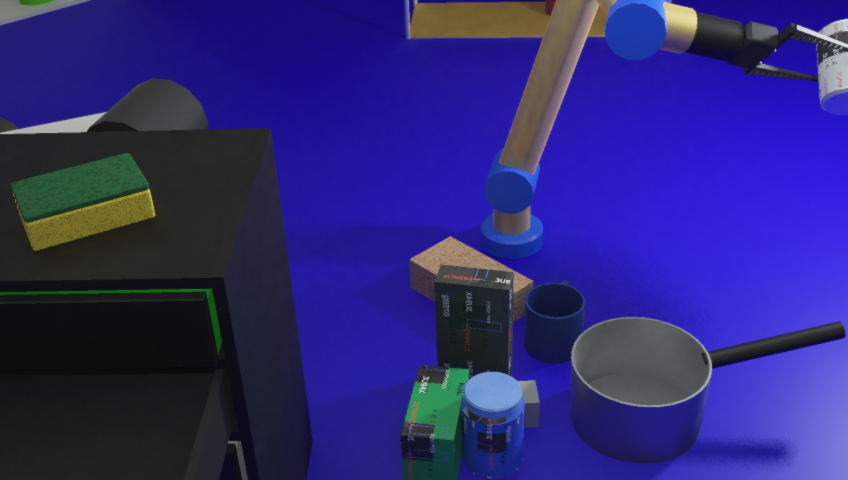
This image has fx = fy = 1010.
camera depth of the jar at x=492, y=425 (cm):
116.4
lens-to-box at x=474, y=319 distance (cm):
127.3
dist the jar at x=492, y=425 to the mug at x=553, y=331 (cm):
23.6
how much farther the point at x=697, y=352 is than the sponge at x=82, y=201 (cm):
41.2
the point at x=461, y=413 to the box at x=474, y=319 straight line (cm):
13.0
